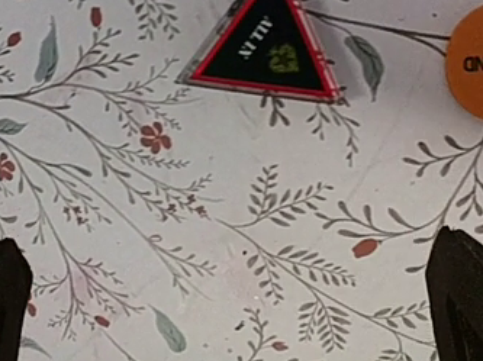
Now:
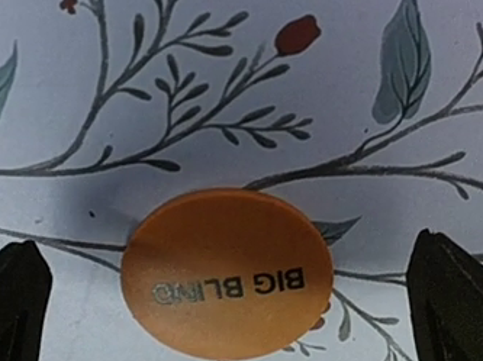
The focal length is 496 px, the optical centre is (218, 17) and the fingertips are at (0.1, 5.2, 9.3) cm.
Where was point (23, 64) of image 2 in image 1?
out of view
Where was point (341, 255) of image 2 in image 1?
out of view
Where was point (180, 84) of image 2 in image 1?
out of view
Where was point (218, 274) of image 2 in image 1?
out of view
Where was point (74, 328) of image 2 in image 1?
[405, 99]
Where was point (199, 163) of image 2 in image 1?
out of view
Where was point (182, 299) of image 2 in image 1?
[478, 68]
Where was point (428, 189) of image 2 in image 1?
out of view
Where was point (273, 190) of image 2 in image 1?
out of view
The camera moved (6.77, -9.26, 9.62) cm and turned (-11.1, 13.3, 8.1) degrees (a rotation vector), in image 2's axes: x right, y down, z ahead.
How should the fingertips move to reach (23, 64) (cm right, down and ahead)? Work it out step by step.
Same point in image 1: out of view, so can't triangulate
Depth by eye ≈ 10.1 cm
Right of the camera ≈ -4.2 cm
Down from the camera ≈ 1.0 cm
From the fingertips = (right, down, depth) − fingertips = (-4.2, 1.0, 10.1) − (0.1, 5.2, 9.3) = (-4.3, -4.2, 0.8) cm
Would the fingertips close on that exact spot? no
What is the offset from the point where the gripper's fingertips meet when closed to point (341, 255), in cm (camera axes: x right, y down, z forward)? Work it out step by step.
Same point in image 1: out of view, so can't triangulate
Depth by eye ≈ 10.3 cm
Right of the camera ≈ 2.8 cm
Down from the camera ≈ 5.5 cm
From the fingertips = (right, down, depth) − fingertips = (2.8, 5.5, 10.3) − (0.1, 5.2, 9.3) = (2.7, 0.3, 1.0) cm
Would the fingertips close on that exact spot? maybe
